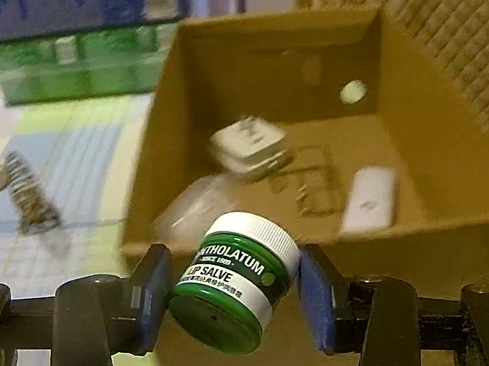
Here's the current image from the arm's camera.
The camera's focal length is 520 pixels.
Question: Horizontally in the photo, is the path from the brown cardboard box near (440, 173) to the white cap near (253, 226) to the right or to the left?
Answer: left

Question: is the brown cardboard box near (440, 173) farther from the camera than the white cap near (253, 226) or closer? one word please
Answer: farther

Question: Is the green lip salve jar narrow enough for fingers limited to a 0.4in opening? Write 1 for yes and 0 for no.
Answer: 0

Question: The green lip salve jar is the target. Which way does the brown cardboard box near (440, 173) have to move in the image to reach it, right or left?
Answer: left

Question: Okay, so there's the brown cardboard box near (440, 173). Is the green lip salve jar farther from the camera than that, or closer?
Answer: closer

